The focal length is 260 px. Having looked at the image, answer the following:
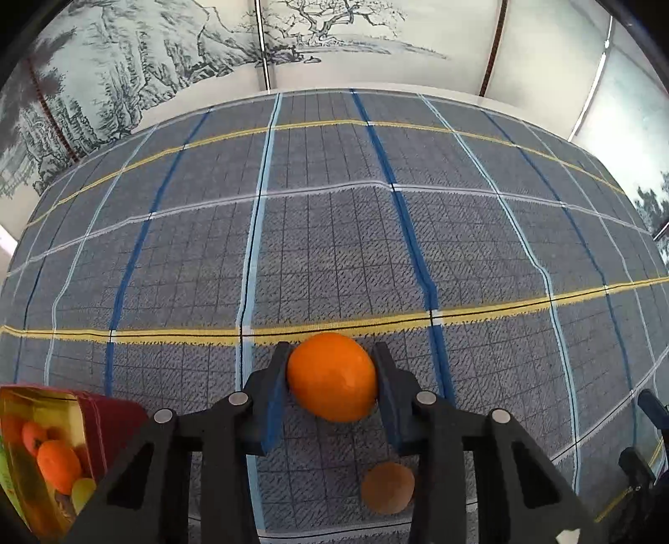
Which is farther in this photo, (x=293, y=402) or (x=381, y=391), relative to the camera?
(x=293, y=402)

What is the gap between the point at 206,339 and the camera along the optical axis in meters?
0.128

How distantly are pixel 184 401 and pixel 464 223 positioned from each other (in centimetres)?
21.4

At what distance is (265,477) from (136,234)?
203 mm

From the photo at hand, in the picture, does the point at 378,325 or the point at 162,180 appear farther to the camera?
the point at 162,180

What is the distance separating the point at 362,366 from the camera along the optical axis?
0.095 metres

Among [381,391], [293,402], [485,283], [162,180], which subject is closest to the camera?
[381,391]

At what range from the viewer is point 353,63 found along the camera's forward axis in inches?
14.52

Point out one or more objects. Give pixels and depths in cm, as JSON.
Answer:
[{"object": "plaid tablecloth", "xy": [334, 234], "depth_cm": 16.2}, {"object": "brown round fruit", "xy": [387, 487], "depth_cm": 7.9}]

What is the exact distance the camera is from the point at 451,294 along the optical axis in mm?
141

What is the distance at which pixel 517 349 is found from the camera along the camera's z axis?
124 millimetres

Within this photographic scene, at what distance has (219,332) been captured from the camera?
13.1cm

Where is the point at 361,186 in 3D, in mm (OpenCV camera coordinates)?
(22, -74, 184)

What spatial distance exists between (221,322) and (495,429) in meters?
0.137

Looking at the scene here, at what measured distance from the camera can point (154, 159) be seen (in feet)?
0.736

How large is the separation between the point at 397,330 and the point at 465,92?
0.618 meters

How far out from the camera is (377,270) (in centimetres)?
14.9

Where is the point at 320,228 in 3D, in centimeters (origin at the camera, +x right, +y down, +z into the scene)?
(-0.8, -3.6, 16.4)
